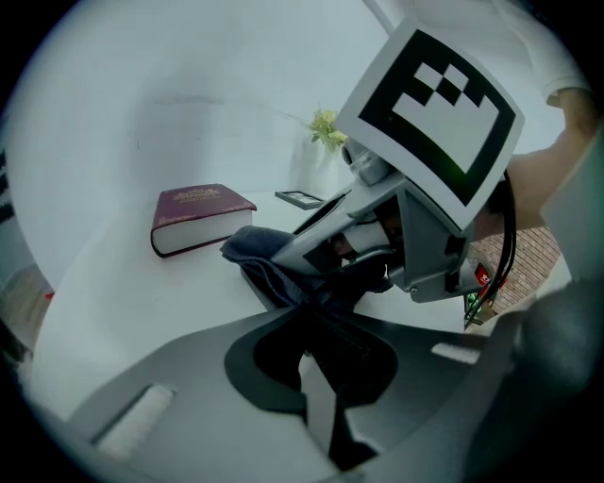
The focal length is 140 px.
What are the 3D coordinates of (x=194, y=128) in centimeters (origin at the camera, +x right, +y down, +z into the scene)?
(-29.3, -29.7, 26.7)

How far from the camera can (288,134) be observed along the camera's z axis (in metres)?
0.45

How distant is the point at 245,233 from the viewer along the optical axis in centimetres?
14.0

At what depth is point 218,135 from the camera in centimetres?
31.8

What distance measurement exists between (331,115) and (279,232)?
0.45m

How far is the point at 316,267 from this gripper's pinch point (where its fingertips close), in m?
0.03

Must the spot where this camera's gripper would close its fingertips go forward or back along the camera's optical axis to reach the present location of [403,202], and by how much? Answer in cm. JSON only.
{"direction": "back", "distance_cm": 4.6}

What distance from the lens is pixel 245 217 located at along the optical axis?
222mm

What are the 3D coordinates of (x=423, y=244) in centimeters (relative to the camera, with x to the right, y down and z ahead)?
(7.5, 0.4, 7.4)

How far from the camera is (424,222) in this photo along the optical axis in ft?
0.22

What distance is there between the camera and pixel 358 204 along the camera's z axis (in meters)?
0.08

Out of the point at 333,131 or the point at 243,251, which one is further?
the point at 333,131

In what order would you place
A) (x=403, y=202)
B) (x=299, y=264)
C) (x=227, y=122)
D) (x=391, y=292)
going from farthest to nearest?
(x=227, y=122) → (x=391, y=292) → (x=299, y=264) → (x=403, y=202)

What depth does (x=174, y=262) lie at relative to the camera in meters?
0.14

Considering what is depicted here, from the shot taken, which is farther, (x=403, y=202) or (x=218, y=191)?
(x=218, y=191)

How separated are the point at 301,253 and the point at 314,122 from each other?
0.47 metres

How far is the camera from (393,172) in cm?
7.1

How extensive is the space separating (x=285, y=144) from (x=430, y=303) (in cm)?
58.8

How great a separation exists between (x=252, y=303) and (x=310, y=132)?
0.62 meters

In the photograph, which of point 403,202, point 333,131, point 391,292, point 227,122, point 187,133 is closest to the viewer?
point 403,202

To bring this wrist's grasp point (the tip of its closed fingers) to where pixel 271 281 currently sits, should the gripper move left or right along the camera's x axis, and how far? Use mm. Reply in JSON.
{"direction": "left", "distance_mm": 37}

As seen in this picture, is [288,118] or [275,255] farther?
[288,118]

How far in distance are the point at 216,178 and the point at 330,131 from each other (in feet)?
1.26

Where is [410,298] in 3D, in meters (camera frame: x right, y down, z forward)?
(0.137, 0.077, 0.150)

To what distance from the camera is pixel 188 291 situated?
11.9 centimetres

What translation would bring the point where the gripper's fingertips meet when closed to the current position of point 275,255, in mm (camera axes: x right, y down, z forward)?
(-34, -39, 16)

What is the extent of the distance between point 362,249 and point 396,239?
2.7 cm
